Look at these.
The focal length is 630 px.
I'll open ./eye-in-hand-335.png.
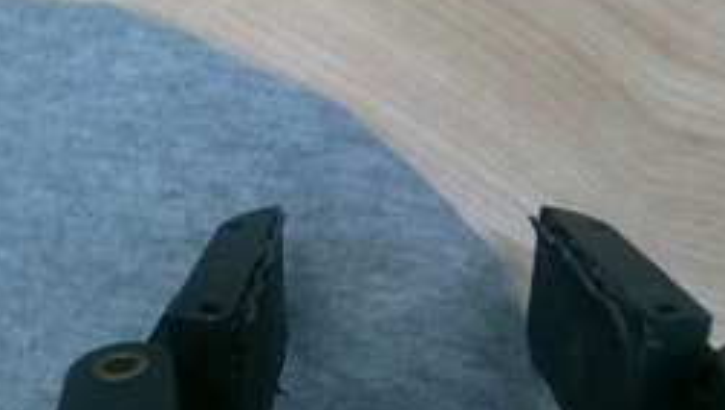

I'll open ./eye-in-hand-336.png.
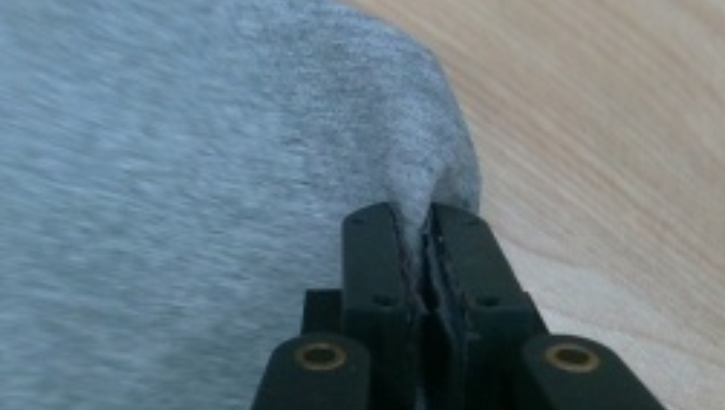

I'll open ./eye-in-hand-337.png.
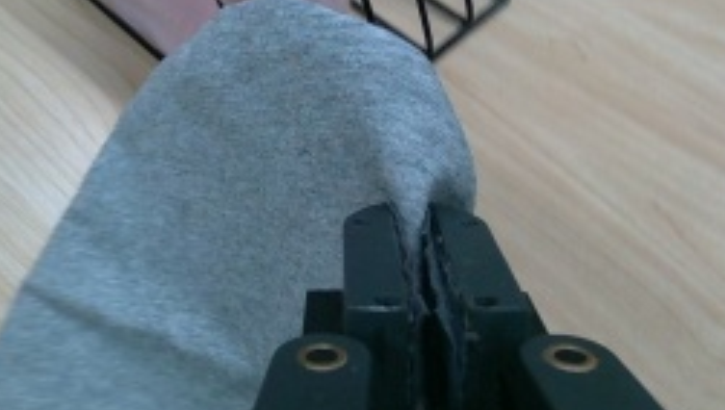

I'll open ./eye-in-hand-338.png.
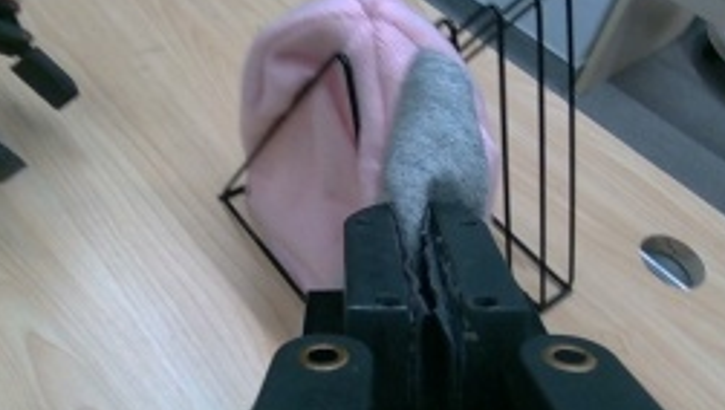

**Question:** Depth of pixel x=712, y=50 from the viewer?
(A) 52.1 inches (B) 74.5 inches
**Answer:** (B)

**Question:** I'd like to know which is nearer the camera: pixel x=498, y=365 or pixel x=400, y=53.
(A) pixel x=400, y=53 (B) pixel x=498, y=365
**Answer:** (B)

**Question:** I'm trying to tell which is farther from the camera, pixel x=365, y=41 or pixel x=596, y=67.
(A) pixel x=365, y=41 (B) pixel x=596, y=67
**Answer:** (B)

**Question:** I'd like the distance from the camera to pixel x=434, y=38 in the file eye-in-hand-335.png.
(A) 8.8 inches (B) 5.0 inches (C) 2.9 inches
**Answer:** (B)

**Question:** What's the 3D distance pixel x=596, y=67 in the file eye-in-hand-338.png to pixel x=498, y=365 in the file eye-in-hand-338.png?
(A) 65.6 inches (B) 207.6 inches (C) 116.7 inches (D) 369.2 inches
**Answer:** (A)

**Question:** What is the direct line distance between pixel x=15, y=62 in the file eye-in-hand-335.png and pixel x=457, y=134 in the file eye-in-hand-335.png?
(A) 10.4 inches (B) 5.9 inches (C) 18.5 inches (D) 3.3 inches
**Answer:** (D)

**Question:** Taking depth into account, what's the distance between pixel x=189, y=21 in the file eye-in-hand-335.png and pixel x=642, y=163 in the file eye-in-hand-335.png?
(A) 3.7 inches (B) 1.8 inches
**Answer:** (A)

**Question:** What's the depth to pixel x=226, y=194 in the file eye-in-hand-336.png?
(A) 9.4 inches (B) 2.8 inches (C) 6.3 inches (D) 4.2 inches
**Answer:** (D)

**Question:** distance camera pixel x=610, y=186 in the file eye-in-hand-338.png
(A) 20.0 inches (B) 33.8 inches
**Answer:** (A)

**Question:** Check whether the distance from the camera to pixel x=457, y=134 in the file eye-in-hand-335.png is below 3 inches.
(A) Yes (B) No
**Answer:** (B)

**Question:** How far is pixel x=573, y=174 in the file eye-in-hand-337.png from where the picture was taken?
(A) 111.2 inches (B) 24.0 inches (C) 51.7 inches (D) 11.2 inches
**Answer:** (D)

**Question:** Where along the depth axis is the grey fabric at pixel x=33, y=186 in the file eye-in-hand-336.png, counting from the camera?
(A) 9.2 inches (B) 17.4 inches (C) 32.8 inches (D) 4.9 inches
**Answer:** (D)

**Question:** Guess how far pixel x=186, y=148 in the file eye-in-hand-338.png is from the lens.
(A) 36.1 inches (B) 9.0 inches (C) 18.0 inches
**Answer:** (C)

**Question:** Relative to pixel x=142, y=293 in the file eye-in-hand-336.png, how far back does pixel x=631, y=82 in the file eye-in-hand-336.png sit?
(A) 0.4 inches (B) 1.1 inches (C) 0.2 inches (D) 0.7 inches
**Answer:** (B)

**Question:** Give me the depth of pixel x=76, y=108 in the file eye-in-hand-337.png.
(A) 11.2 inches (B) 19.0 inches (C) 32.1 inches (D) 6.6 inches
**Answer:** (A)

